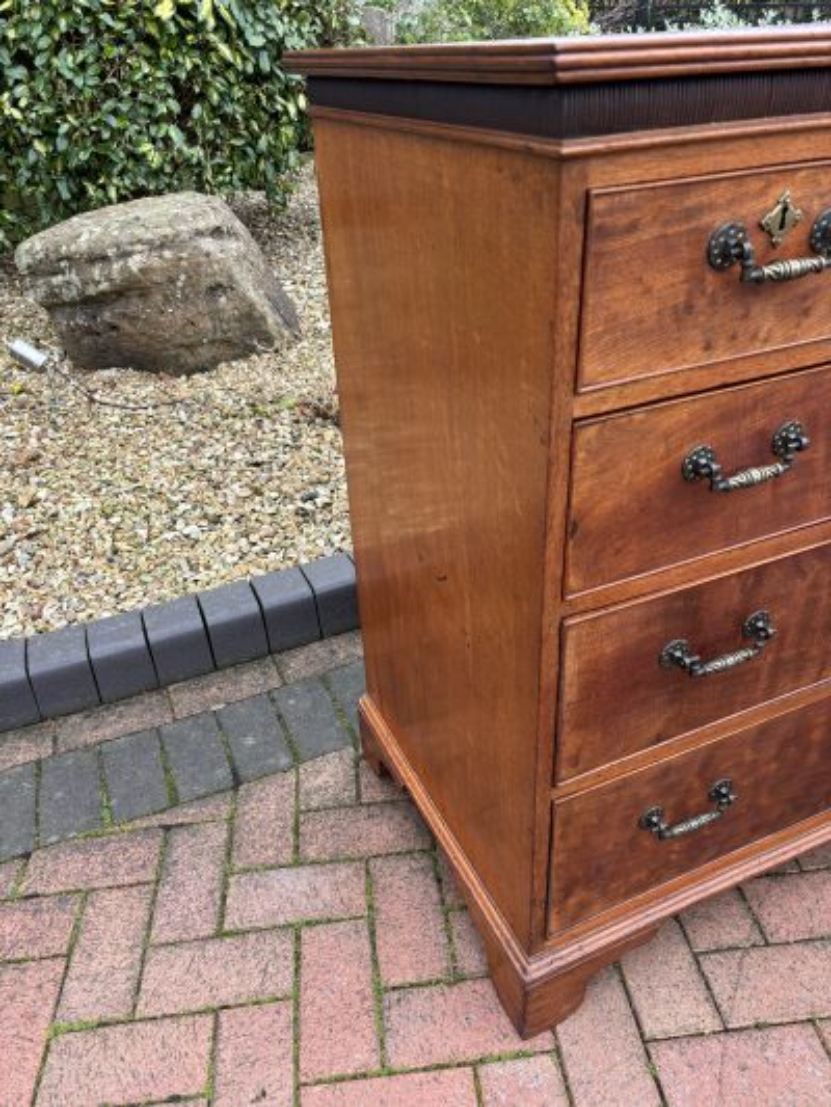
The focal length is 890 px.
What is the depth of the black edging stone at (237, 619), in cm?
246.5
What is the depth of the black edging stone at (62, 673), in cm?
232.2
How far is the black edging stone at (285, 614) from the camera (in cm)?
251.4
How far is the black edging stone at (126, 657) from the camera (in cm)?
237.1
